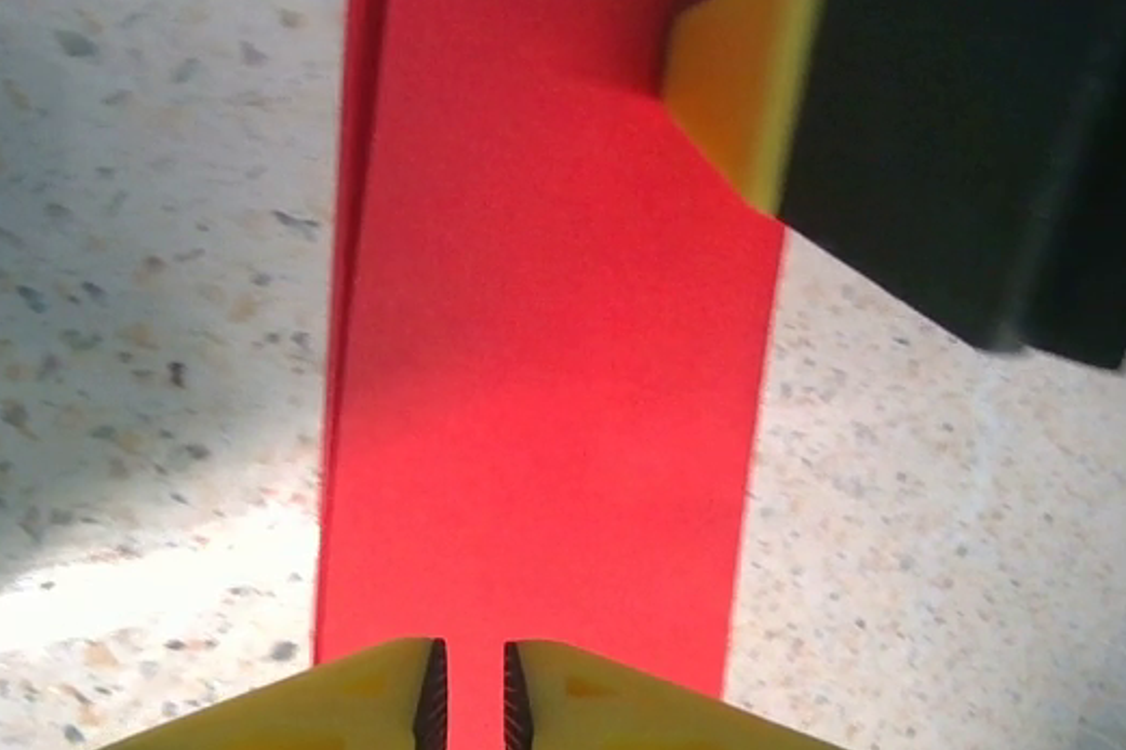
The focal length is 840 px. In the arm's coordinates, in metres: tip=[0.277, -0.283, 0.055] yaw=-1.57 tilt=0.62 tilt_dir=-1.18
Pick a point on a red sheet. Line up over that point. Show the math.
Red sheet: at (554, 282)
Spot straight below the gripper: (316, 531)
Gap right in the image ≈ 0.044 m
Gap up in the image ≈ 0.035 m
Image right, in the arm's axes = (cos(yaw), sin(yaw)) = (cos(-1.57), sin(-1.57)) = (0.001, -1.000)
Image up, in the arm's axes = (-sin(yaw), cos(yaw)) = (1.000, 0.001)
Move = gap right * image right + gap up * image up = 0.044 * (0.001, -1.000) + 0.035 * (1.000, 0.001) = (0.035, -0.044) m
Goal = tip + move = (0.277, -0.283) + (0.035, -0.044) = (0.312, -0.327) m
Length of the move = sqrt(0.035^2 + (-0.044)^2) = 0.056 m
Lined up to begin with (within 0.02 m)? 0.056 >= 0.02, so no
